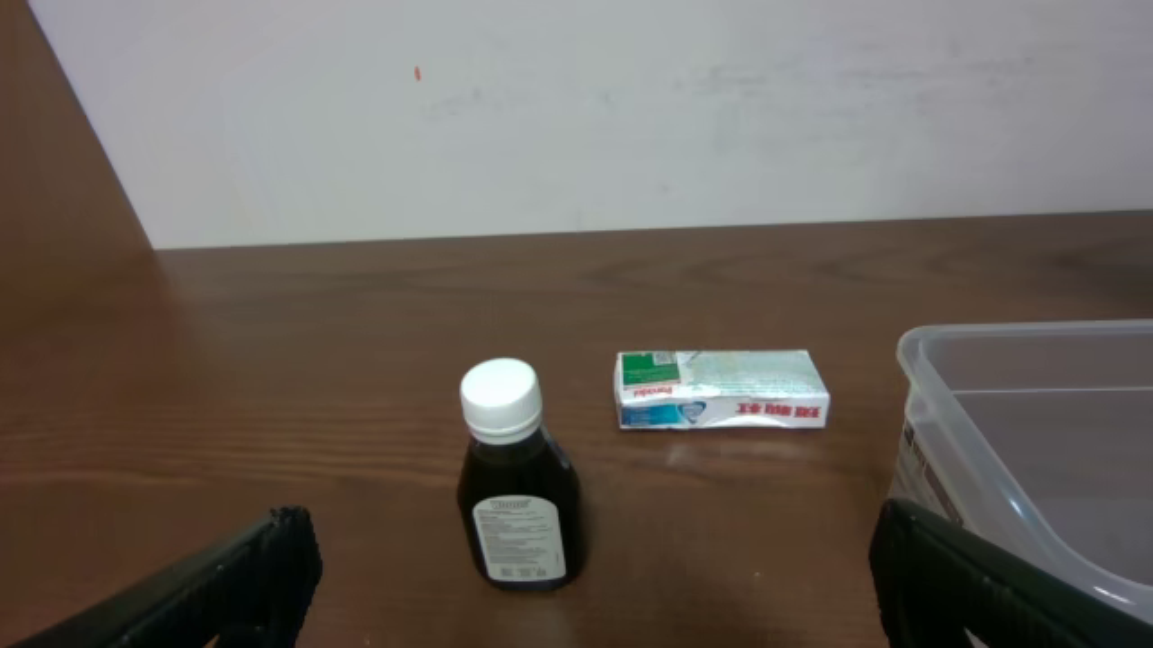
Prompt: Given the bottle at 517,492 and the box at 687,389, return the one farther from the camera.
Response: The box.

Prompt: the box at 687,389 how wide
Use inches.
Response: roughly 1.8 inches

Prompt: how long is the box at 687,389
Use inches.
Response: I'd guess 4.7 inches.

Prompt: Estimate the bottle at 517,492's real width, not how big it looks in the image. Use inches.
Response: Approximately 1.9 inches.

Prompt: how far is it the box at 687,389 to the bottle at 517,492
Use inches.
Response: Looks like 5.4 inches.

